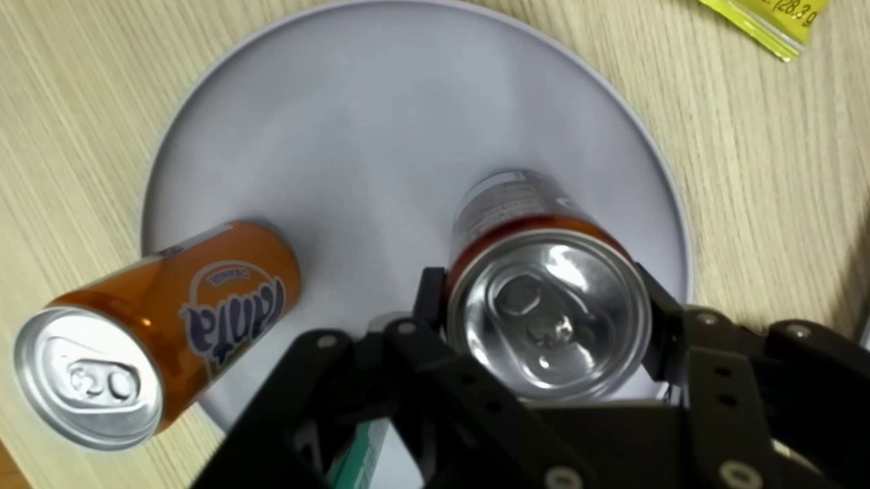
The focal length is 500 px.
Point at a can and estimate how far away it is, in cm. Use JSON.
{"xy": [134, 340], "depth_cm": 15.4}
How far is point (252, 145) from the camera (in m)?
0.236
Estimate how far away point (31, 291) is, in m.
0.284
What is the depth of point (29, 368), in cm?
16.4
